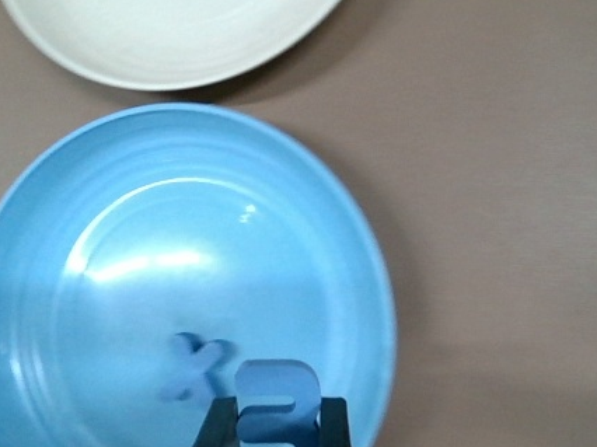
Prompt: So how far away from us is the spot at (x=578, y=440) in this picture? (Unit: centimetres) No need to be exact.
Response: The depth of the spot at (x=578, y=440) is 22 cm.

Prompt: From this vantage point, how far off is the spot at (x=166, y=290)? (Unit: centimetres) No need to be exact.
Response: The distance between the lens and the spot at (x=166, y=290) is 26 cm.

Prompt: Depth-wise, which is further back, the spot at (x=596, y=318) or the spot at (x=74, y=201)?
Response: Of the spot at (x=596, y=318) and the spot at (x=74, y=201), the one sitting further away is the spot at (x=74, y=201).

Prompt: Length of the straight line joining the spot at (x=279, y=77) and the spot at (x=74, y=201)? (Unit: centimetres) No need to be exact.
Response: Taking depth into account, the spot at (x=279, y=77) and the spot at (x=74, y=201) are 11 cm apart.

Prompt: What's the z-distance of the spot at (x=196, y=283) from the camera? (Unit: centimetres) No need to be exact.
Response: The spot at (x=196, y=283) lies at roughly 25 cm from the camera.

